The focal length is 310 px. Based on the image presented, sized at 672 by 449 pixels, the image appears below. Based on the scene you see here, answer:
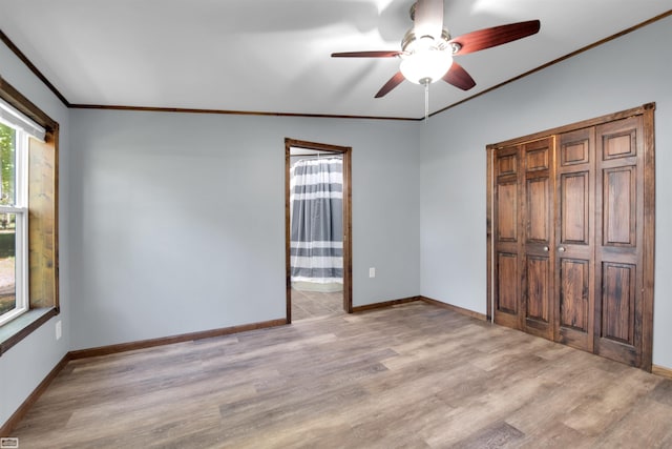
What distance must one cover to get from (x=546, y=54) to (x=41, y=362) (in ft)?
13.9

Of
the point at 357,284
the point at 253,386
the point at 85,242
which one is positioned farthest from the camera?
the point at 357,284

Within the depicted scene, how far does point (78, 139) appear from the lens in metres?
2.66

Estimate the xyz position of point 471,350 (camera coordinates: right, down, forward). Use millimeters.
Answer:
(1130, 1047, 2570)

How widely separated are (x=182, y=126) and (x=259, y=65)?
1.15 metres

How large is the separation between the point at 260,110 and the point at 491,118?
2.34 meters

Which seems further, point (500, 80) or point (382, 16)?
point (500, 80)

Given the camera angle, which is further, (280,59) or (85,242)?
(85,242)

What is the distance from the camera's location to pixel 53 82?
89.7 inches

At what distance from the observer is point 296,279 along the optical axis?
5.06 m

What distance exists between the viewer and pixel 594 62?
234 cm

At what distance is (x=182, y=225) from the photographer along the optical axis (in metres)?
2.94

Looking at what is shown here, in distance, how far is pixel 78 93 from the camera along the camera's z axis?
245 centimetres

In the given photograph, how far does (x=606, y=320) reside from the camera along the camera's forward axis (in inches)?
92.2

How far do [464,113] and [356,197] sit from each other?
4.91ft

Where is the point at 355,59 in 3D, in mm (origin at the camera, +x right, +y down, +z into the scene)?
(140, -1184, 2221)

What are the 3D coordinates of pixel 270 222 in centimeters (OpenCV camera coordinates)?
(-69, -2, 325)

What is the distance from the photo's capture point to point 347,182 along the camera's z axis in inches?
144

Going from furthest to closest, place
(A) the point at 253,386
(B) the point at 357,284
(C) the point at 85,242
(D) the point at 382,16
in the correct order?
(B) the point at 357,284 > (C) the point at 85,242 > (A) the point at 253,386 > (D) the point at 382,16

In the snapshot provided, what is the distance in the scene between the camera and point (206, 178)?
3006mm

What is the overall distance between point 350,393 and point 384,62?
232 cm

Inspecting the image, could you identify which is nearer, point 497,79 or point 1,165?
point 1,165

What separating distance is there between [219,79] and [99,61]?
2.53ft
